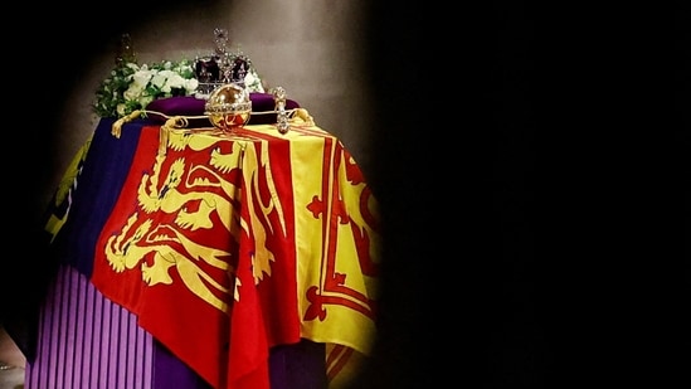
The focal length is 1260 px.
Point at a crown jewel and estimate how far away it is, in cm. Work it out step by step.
Position in the image: (220, 66)
Edges: (202, 92), (238, 49)
Size in the image = sqrt((238 - 202)**2 + (92 - 49)**2) = 56 px
Physical size ~ 22.1 cm
Depth = focal length * physical size / size in the image = 1260 * 22.1 / 56 = 497.2 cm
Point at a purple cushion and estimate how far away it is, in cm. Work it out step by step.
Position in the image: (199, 108)
Edges: (146, 110), (298, 107)
Size in the image = sqrt((298 - 146)**2 + (110 - 107)**2) = 152 px
Physical size ~ 58.1 cm
Depth = focal length * physical size / size in the image = 1260 * 58.1 / 152 = 481.6 cm
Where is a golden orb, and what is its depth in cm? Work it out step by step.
Position in the image: (228, 107)
Edges: (214, 125), (242, 87)
Size in the image = sqrt((242 - 214)**2 + (125 - 87)**2) = 47 px
Physical size ~ 16.9 cm
Depth = focal length * physical size / size in the image = 1260 * 16.9 / 47 = 453.1 cm
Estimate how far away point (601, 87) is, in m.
2.158
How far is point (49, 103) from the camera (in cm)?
620.8
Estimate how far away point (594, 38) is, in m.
2.158
